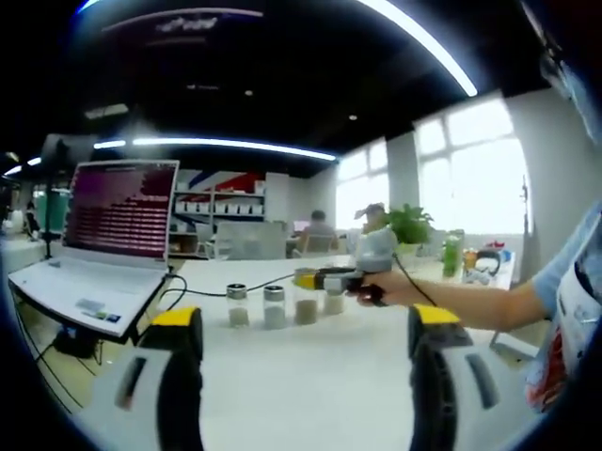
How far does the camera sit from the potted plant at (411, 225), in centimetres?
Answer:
About 101.9 centimetres
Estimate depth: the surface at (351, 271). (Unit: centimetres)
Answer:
About 37.7 centimetres
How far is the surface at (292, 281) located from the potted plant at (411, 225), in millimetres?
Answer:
About 741 millimetres
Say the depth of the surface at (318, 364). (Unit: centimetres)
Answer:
About 25.6 centimetres
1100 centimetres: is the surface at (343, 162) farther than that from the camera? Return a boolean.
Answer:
False
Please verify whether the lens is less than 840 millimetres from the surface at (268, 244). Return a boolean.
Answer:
False
